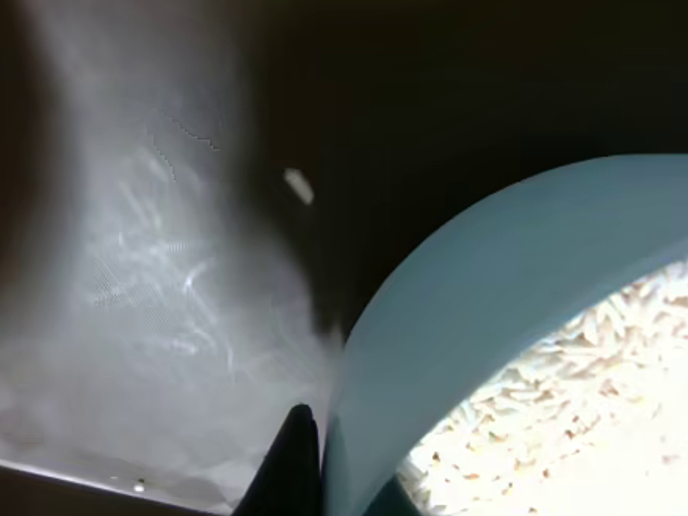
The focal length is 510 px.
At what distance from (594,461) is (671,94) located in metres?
0.08

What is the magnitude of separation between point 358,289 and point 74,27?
0.220ft

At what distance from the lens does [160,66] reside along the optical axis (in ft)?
0.27

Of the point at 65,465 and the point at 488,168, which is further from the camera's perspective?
the point at 65,465

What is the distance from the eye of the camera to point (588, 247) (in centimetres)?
6.9

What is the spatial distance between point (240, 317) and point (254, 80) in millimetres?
46

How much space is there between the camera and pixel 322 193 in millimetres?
93

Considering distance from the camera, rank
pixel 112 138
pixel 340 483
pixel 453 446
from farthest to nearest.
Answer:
pixel 453 446 → pixel 112 138 → pixel 340 483

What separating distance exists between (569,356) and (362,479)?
0.06 metres

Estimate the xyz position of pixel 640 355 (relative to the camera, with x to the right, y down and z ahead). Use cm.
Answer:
(5.8, 1.9, 10.3)

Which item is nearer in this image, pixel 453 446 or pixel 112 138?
pixel 112 138

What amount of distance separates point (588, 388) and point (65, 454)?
11.9 centimetres

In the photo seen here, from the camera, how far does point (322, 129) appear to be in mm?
88

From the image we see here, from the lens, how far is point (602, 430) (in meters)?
0.11

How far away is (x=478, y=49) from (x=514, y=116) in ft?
0.04

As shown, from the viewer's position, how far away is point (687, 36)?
8.6cm

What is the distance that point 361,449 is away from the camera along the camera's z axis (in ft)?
0.23

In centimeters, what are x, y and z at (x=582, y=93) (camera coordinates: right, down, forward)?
(4.0, -2.8, 8.9)

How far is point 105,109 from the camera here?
0.275 ft

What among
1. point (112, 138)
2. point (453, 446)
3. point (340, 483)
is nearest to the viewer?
point (340, 483)

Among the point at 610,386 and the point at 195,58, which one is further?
the point at 610,386

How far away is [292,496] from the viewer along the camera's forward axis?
6.1 cm

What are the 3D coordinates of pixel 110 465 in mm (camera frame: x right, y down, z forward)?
(-57, 50, 119)
